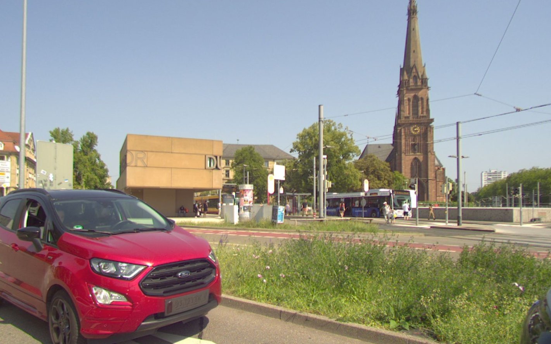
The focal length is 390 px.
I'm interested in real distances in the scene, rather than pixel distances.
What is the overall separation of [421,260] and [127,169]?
3198 cm

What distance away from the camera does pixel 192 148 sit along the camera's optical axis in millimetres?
36971

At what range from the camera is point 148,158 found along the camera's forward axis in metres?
35.1

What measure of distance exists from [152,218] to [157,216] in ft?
0.43

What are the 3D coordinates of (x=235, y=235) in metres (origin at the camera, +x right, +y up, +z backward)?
(-1.92, -2.90, -17.95)

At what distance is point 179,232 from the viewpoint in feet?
14.6

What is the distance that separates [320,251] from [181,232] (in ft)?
9.96

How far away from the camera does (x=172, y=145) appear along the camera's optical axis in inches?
1425

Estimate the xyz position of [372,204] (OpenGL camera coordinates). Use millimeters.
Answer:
(9826, -3283, -40409)

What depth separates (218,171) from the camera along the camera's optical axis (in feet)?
125

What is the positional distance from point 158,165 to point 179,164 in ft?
6.70

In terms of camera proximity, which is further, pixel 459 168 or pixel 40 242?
pixel 459 168

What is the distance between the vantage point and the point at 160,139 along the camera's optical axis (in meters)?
35.8

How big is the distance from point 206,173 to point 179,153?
3210mm

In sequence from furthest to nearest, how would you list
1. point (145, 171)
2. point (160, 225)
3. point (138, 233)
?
point (145, 171), point (160, 225), point (138, 233)

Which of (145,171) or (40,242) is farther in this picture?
(145,171)

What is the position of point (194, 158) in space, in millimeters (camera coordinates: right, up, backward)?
(-7891, 1283, -37050)

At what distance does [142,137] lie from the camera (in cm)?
3510

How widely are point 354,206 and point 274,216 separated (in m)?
24.0

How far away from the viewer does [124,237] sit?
12.5ft

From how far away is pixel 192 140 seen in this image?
121ft

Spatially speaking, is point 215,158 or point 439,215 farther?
point 439,215

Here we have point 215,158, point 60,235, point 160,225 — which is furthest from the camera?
point 215,158
